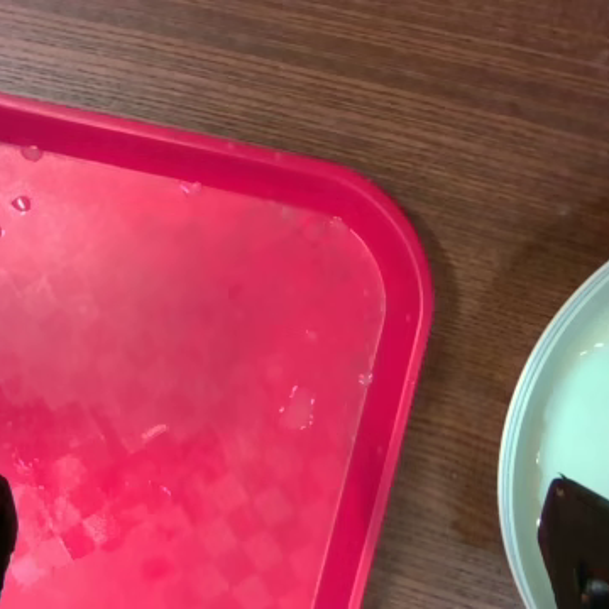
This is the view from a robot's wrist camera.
Lateral offset, tool tip to the red tray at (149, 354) in mm? Number only. Count right as positive.
Answer: -49
How far does the arm still need to advance before the fingertips are even with the red tray in mm? Number only.
Answer: 107
